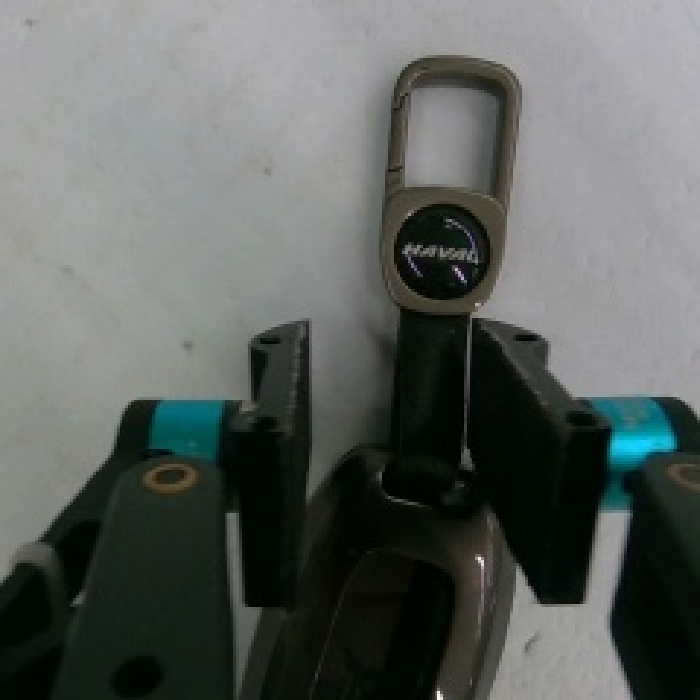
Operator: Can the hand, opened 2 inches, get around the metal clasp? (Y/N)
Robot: Y
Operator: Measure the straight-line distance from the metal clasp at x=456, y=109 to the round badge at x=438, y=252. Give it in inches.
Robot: 1.2
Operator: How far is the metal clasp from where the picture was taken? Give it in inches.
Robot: 4.3
